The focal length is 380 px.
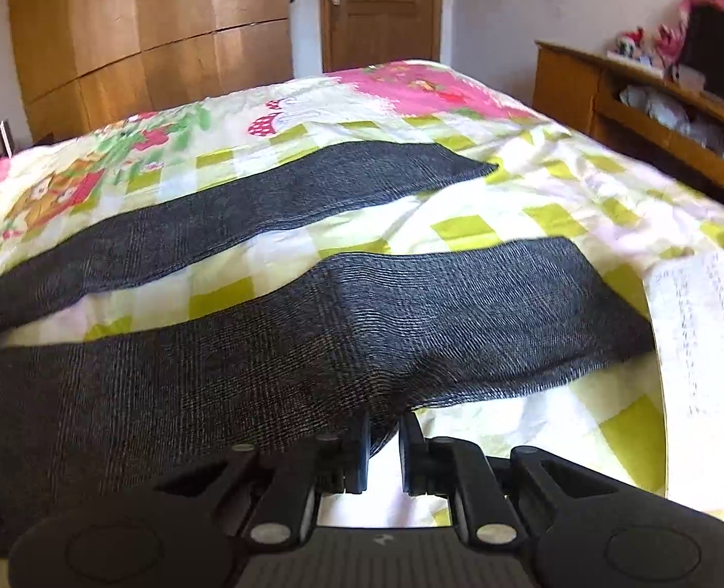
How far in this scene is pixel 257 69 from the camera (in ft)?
6.206

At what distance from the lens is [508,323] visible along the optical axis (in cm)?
26.3

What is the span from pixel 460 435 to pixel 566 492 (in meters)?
0.140

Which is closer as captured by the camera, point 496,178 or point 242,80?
point 496,178

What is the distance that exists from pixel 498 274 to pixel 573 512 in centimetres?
26.7

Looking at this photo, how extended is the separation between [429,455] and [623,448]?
171mm

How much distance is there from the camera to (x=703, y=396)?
137 mm

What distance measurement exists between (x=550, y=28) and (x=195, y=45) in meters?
1.924

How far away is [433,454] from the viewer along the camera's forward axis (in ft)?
0.315

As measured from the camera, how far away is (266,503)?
0.061m

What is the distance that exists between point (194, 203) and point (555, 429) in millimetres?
430

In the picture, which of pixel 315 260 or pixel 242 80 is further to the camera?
pixel 242 80

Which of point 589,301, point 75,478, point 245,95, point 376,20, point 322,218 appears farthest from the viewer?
point 376,20

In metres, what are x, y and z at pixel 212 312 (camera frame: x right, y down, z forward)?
(-0.116, 0.013, 0.283)

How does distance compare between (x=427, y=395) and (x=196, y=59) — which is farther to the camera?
(x=196, y=59)

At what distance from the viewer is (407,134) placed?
547 mm

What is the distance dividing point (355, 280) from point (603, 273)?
230 millimetres

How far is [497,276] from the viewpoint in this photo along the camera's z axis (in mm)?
300

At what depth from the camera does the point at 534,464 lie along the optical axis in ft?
0.234

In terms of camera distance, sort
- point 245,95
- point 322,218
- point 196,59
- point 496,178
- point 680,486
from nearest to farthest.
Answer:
point 680,486, point 322,218, point 496,178, point 245,95, point 196,59

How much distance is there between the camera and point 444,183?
40.1 cm

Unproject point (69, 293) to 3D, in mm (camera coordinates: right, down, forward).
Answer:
(-293, -9, 304)

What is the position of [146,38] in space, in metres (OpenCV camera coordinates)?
(-1.193, -1.439, 1.525)
